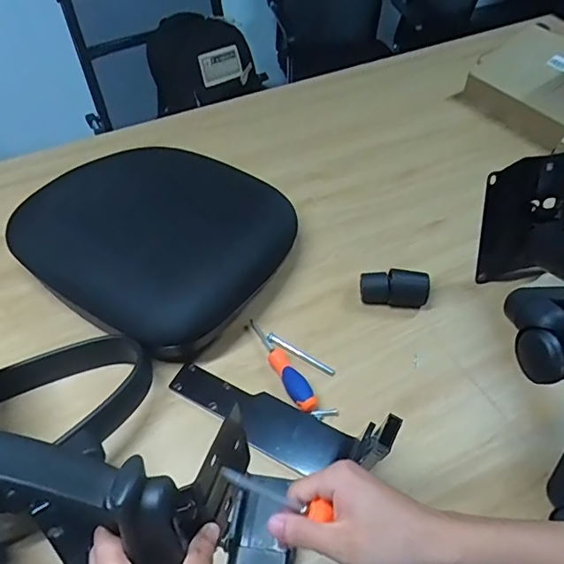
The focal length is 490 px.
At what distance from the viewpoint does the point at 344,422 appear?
69.6 centimetres

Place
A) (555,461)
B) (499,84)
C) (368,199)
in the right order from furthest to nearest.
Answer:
(499,84) → (368,199) → (555,461)

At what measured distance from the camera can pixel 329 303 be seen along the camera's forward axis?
0.844 meters

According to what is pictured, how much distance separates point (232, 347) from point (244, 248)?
0.647ft

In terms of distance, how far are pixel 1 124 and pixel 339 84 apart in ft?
5.306

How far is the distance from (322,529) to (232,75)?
1372 mm

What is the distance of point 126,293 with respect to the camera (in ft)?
2.840

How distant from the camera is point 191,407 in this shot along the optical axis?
28.55 inches

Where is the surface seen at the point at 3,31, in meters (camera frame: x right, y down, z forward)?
(-1.048, -0.945, 1.856)

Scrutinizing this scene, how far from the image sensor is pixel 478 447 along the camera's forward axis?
68.7 centimetres

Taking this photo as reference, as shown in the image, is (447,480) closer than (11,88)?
Yes

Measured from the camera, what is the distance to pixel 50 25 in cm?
180.7

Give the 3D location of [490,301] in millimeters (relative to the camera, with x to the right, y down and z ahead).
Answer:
(360, 33, 852)

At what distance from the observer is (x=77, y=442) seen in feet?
1.885

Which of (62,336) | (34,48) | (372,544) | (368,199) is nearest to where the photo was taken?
(372,544)

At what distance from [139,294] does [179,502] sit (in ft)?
1.851

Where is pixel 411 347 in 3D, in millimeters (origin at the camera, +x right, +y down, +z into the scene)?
(209, 106, 794)

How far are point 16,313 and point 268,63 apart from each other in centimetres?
184.4

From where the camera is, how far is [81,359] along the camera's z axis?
765 millimetres

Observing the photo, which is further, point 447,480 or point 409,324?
point 409,324

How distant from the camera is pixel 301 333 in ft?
2.611

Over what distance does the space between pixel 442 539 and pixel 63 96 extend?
2.157 meters
